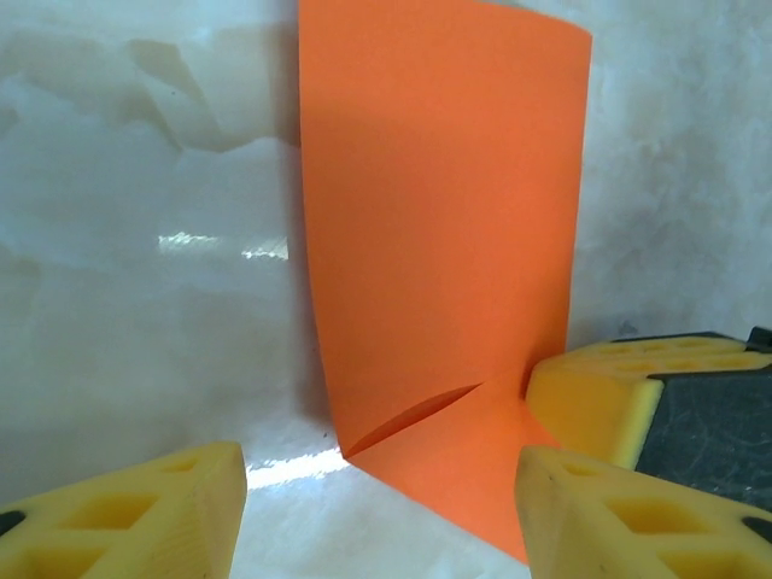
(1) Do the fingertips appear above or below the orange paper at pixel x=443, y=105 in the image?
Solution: In the image, the fingertips are below the orange paper at pixel x=443, y=105.
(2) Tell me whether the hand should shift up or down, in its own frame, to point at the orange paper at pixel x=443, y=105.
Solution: It's up.
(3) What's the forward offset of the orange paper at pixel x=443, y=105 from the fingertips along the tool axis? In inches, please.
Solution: Close to 2.5 inches.
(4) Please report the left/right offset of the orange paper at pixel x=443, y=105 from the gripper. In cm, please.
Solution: Roughly 1.6 centimetres right.
